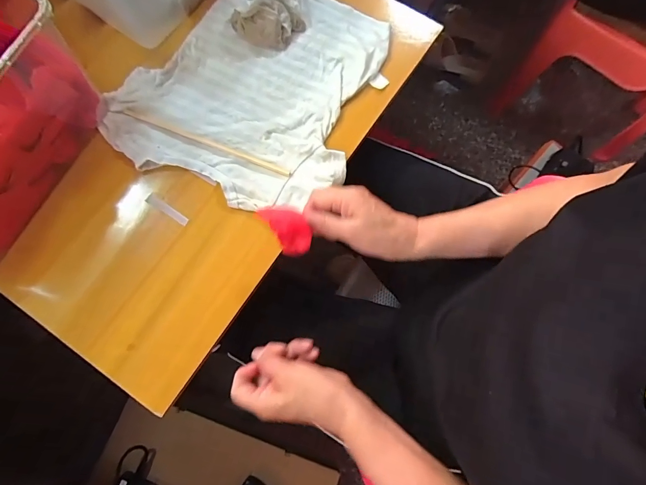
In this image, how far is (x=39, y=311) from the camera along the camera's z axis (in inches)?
16.31

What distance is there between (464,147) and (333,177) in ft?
2.301

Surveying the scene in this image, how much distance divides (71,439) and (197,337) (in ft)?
1.658

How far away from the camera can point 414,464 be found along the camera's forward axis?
12.48 inches

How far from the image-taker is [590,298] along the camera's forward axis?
0.215 meters

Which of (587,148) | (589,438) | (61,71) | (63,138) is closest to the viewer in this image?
(589,438)

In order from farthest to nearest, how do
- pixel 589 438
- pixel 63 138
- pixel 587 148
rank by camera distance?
1. pixel 587 148
2. pixel 63 138
3. pixel 589 438

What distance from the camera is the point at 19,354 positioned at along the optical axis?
698 millimetres

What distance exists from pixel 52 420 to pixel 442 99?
3.845ft

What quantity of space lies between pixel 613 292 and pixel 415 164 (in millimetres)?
371

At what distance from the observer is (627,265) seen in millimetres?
204

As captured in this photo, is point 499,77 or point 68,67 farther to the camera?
point 499,77

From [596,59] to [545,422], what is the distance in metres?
0.829

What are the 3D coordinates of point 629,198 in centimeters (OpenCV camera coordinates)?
(18.1, -2.6, 21.6)

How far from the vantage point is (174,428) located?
670 millimetres

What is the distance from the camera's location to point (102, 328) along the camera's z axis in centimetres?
40.6

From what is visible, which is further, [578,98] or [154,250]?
[578,98]

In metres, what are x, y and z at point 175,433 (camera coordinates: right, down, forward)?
(-0.270, 0.348, 0.668)

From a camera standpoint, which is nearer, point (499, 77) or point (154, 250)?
point (154, 250)

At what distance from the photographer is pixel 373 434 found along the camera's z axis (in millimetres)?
325

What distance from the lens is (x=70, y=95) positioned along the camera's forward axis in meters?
0.399

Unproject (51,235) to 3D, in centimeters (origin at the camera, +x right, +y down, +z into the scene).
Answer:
(-33.3, -0.9, 44.8)

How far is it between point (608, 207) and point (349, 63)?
0.364 metres
